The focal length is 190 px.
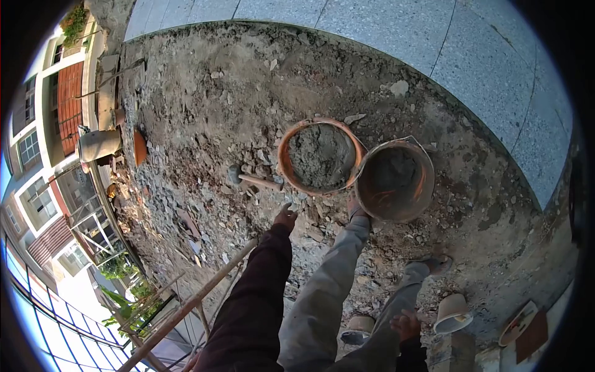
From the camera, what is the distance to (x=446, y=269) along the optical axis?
2.038 feet

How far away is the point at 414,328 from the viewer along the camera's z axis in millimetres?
333

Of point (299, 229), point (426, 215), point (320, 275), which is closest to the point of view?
point (320, 275)

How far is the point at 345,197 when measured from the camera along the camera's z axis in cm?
73.2

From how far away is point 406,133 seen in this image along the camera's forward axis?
0.530 m

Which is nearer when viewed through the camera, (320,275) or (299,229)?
(320,275)

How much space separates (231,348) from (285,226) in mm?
382

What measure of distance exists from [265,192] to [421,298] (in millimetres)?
1046

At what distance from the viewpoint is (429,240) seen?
2.103 ft

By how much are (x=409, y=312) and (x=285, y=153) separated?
2.050 feet

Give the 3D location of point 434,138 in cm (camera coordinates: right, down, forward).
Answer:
(47.5, -20.6, 48.6)

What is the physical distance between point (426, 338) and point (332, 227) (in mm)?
1252

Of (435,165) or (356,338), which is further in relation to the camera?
(356,338)

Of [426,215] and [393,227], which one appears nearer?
[426,215]

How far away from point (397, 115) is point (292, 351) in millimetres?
749

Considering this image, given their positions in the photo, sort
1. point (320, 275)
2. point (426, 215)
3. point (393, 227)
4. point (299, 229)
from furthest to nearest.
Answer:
point (299, 229) > point (393, 227) > point (426, 215) > point (320, 275)

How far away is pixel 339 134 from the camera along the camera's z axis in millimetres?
518

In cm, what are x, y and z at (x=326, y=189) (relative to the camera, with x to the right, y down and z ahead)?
(10.5, -3.4, 60.1)

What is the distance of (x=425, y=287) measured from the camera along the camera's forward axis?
2.412ft

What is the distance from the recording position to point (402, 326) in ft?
1.171

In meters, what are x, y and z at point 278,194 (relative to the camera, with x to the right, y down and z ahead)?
(-0.068, -0.028, 0.898)

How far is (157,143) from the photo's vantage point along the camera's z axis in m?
1.268

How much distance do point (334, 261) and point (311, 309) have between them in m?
0.175
